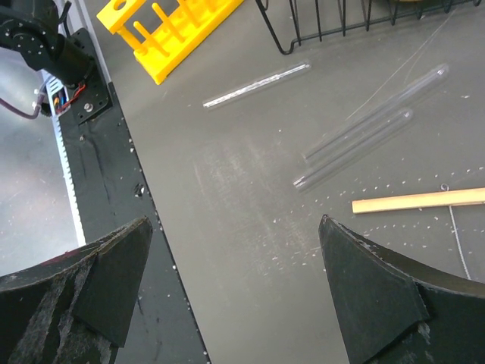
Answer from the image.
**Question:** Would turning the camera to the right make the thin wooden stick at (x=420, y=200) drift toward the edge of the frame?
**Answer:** no

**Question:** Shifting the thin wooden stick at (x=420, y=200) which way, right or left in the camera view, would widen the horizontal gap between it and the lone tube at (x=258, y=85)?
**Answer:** right

